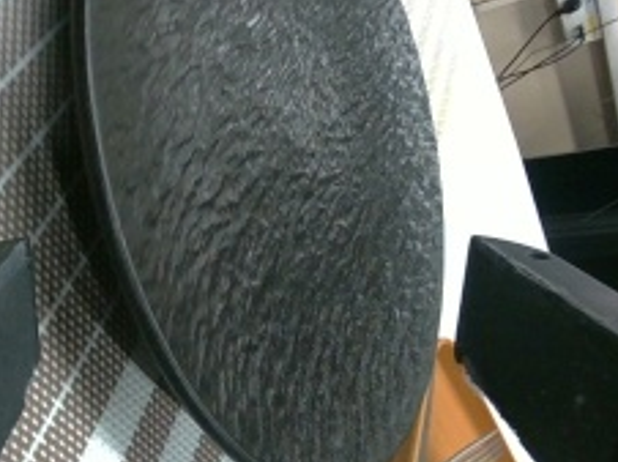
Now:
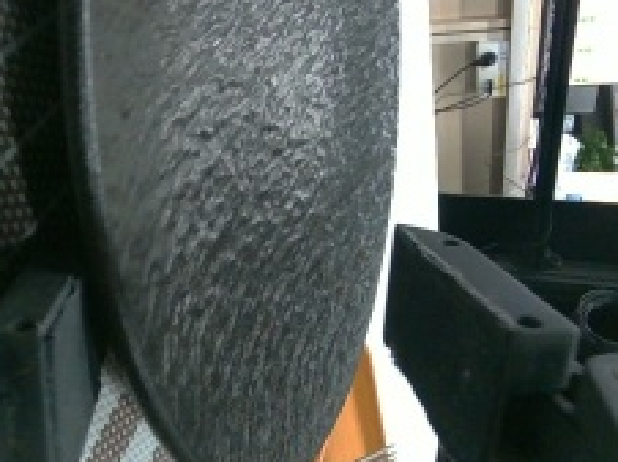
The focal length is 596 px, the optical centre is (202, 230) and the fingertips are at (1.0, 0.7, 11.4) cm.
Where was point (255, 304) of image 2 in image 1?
[312, 329]
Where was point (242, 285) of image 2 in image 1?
[294, 315]
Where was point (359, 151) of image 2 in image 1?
[399, 166]
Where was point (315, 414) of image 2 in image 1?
[392, 413]
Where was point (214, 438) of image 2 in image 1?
[282, 447]
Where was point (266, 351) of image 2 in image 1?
[330, 366]
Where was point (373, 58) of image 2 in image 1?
[394, 80]
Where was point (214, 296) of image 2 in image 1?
[267, 331]
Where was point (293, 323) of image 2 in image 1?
[356, 337]
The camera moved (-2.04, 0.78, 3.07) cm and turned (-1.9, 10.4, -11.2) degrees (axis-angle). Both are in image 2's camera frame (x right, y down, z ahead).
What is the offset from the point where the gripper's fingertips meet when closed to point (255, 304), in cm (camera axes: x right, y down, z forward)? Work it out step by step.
Same point in image 1: (312, 329)
Lens distortion: small
Corrected for the turn = (312, 329) rotated by (1.9, -10.4, 11.2) degrees = (184, 316)
Parallax in x = 184 - 255 = -71 px
Pixels from centre = 184 - 202 = -18 px
Depth = (focal length * move right - pixels from centre * move ahead) / parallax = (596 * (-2.04) - (-18) * 3.07) / (-71) = (-1215.84 - (-55.26)) / (-71) = -1160.58 / (-71) = 16.3 cm
Right of the camera = (x - centre x) * depth / focal length = (255 - 202) * 16.3 / 596 = 1.4 cm
Down from the camera = (y - centre y) * depth / focal length = (304 - 230) * 16.3 / 596 = 2.0 cm
From the fingertips = (right, down, depth) - fingertips = (1.4, 2.0, 16.3) - (1.0, 0.7, 11.4) = (0.4, 1.3, 4.9) cm
Between the fingers? no
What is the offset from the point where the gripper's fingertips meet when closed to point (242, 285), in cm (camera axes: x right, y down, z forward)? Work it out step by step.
Same point in image 1: (294, 315)
Lens distortion: small
Corrected for the turn = (294, 315) rotated by (1.9, -10.4, 11.2) degrees = (170, 300)
Parallax in x = 170 - 242 = -72 px
Pixels from centre = 170 - 202 = -32 px
Depth = (focal length * move right - pixels from centre * move ahead) / parallax = (596 * (-2.04) - (-32) * 3.07) / (-72) = (-1215.84 - (-98.24)) / (-72) = -1117.6 / (-72) = 15.5 cm
Right of the camera = (x - centre x) * depth / focal length = (242 - 202) * 15.5 / 596 = 1.0 cm
Down from the camera = (y - centre y) * depth / focal length = (285 - 230) * 15.5 / 596 = 1.4 cm
From the fingertips = (right, down, depth) - fingertips = (1.0, 1.4, 15.5) - (1.0, 0.7, 11.4) = (0.0, 0.7, 4.1) cm
Between the fingers? no
